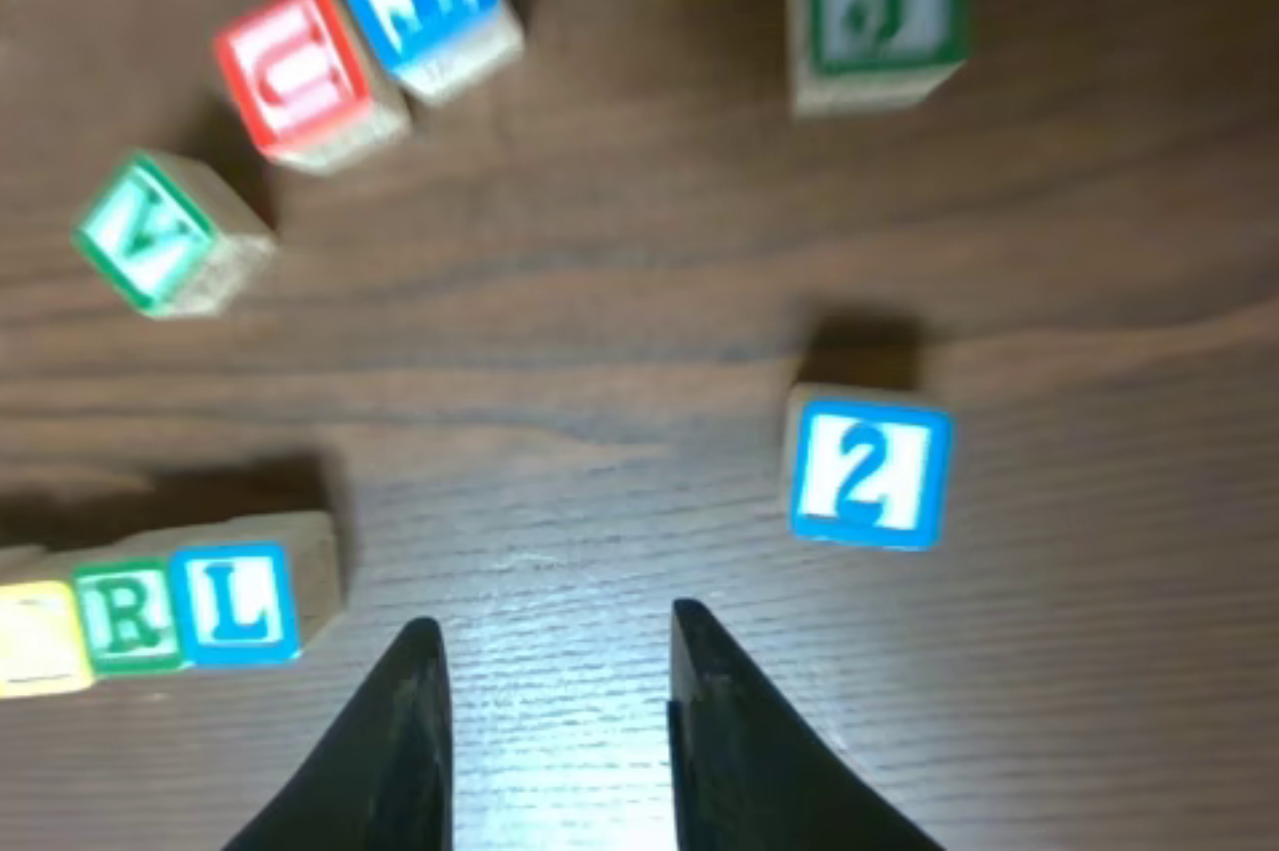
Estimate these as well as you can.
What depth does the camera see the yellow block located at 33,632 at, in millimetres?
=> 225 millimetres
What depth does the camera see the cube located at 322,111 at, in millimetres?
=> 197 millimetres
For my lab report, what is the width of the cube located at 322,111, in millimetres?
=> 32 millimetres
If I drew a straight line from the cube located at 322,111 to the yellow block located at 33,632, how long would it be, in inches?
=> 6.1 inches
